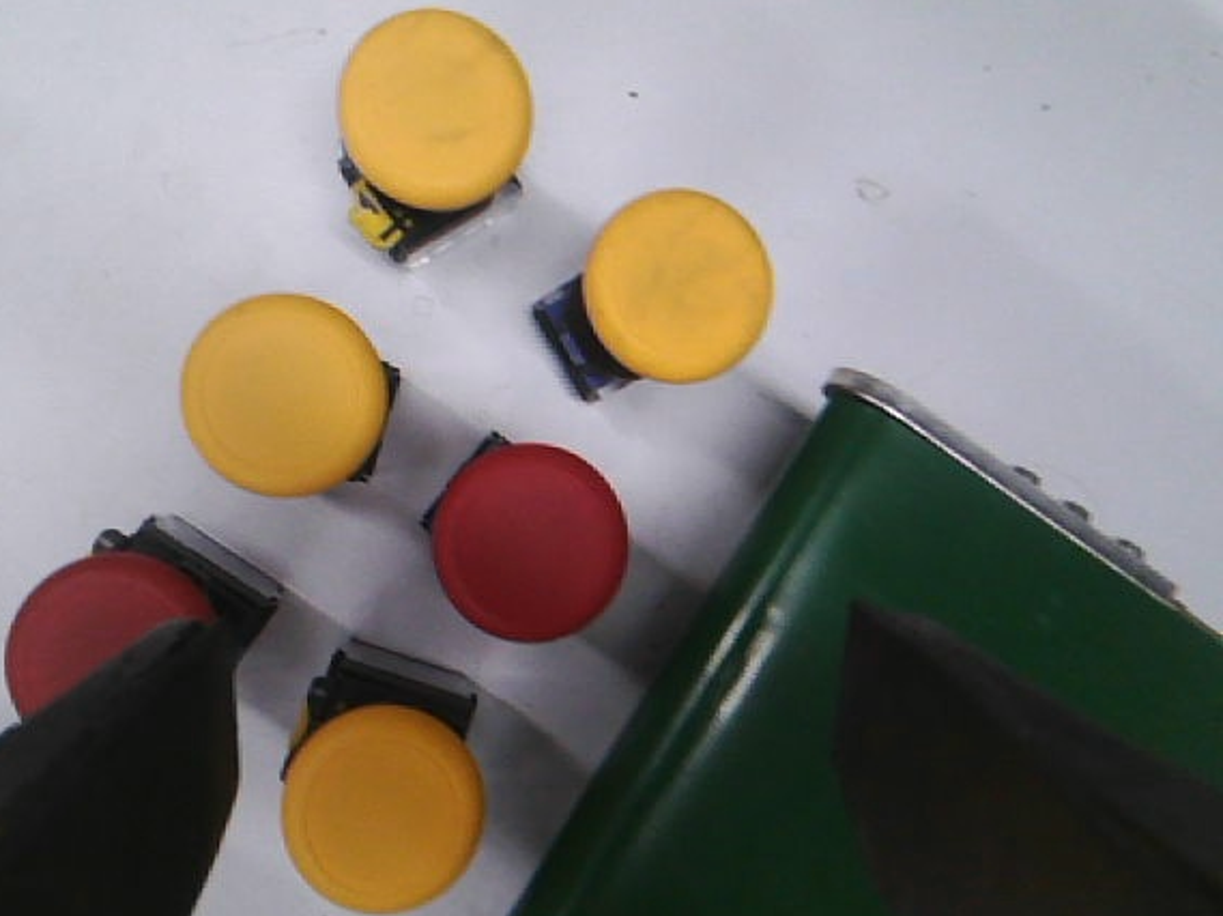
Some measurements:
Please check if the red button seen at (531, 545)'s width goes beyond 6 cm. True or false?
false
